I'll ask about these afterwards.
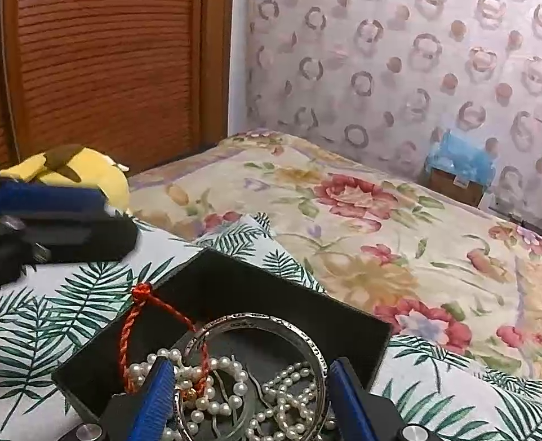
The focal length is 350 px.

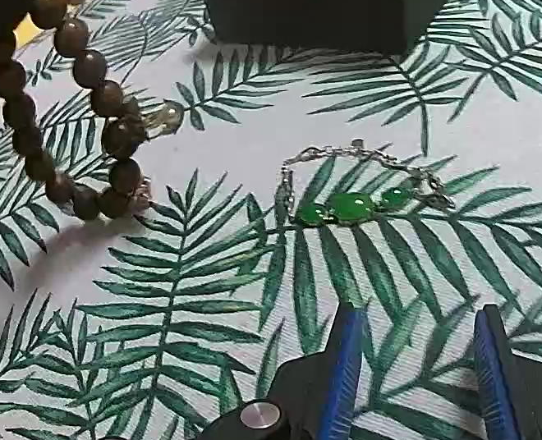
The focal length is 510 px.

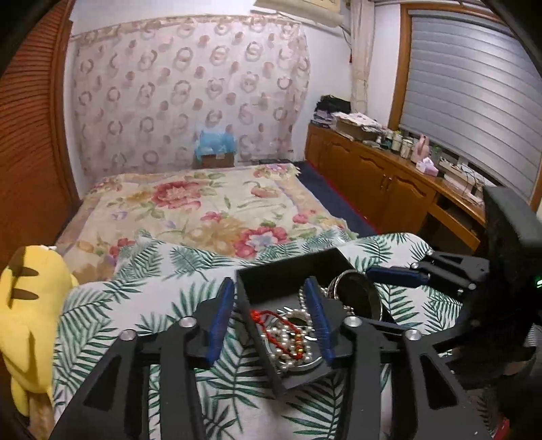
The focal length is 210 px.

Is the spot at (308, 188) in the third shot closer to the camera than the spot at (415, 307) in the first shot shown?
nope
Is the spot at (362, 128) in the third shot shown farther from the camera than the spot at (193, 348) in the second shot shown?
yep
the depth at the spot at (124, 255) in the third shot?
56.6 cm
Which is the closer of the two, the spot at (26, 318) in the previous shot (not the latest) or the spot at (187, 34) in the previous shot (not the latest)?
the spot at (26, 318) in the previous shot (not the latest)
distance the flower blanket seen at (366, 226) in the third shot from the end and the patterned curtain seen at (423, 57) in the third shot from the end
126.4 cm
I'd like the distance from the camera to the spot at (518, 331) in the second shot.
12.7 cm
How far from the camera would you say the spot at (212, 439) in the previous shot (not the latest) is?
7.9 cm
